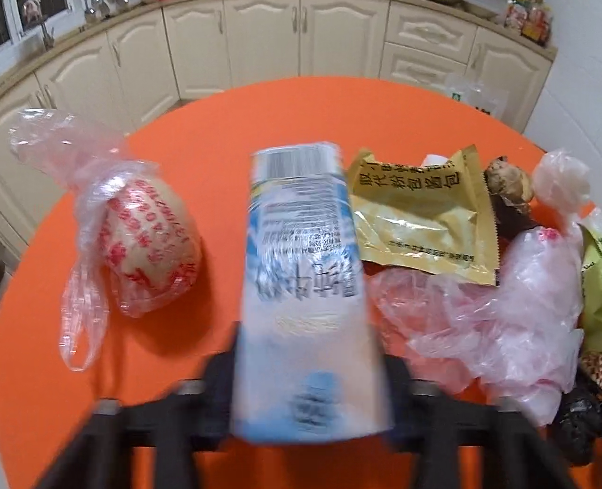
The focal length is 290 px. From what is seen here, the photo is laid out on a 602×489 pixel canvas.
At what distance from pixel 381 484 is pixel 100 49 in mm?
1552

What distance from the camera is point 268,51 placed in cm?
119.1

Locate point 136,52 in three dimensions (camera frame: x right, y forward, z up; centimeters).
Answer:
(-82.6, 107.4, 96.4)

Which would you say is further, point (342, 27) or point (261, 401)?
point (342, 27)

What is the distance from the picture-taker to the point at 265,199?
11.0 cm

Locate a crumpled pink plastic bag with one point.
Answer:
(505, 324)

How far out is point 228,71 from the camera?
131.7 centimetres

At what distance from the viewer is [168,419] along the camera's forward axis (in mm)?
61

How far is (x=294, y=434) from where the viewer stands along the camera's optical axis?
6.6cm

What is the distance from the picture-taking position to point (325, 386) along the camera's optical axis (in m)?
0.074

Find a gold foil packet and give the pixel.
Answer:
(421, 220)

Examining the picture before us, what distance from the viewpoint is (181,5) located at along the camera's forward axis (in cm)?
102.3

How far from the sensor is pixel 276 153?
123 millimetres

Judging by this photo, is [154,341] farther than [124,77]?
No

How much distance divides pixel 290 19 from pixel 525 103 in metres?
1.159

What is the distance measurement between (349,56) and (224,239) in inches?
51.18

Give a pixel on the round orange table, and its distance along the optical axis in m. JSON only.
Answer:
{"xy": [138, 372], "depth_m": 0.127}

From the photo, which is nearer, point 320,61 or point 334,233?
point 334,233

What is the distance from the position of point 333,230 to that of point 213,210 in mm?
117

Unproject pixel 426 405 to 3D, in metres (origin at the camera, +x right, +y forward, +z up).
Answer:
(0.035, 0.067, -0.045)

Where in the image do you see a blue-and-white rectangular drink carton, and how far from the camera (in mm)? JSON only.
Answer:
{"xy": [303, 286], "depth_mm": 90}
